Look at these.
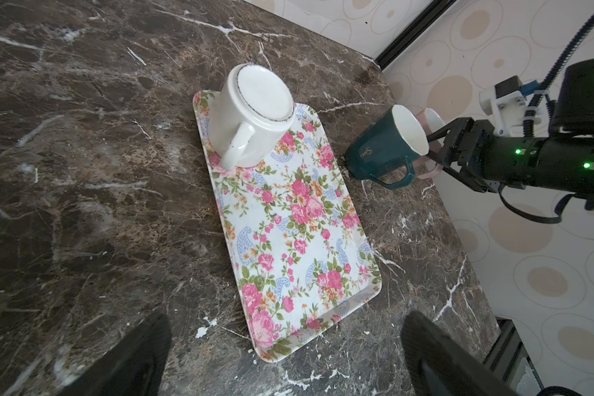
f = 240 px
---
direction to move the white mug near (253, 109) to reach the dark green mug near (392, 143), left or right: right
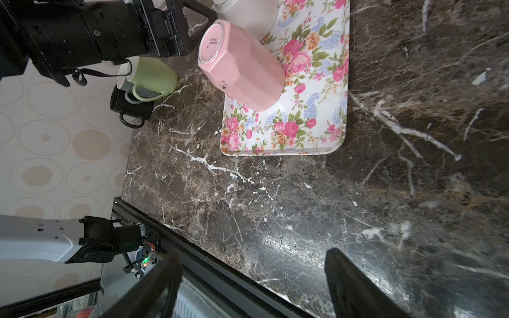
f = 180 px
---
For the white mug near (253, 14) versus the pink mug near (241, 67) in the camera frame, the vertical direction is up.
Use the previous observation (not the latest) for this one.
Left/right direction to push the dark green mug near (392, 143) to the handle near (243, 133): left.
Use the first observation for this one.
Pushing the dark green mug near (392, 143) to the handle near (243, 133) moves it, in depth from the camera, closer
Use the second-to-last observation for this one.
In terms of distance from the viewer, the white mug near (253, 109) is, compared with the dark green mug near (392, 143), closer.
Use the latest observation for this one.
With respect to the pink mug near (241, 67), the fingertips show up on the right side of the frame.
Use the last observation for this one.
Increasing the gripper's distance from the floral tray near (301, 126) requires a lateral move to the left.
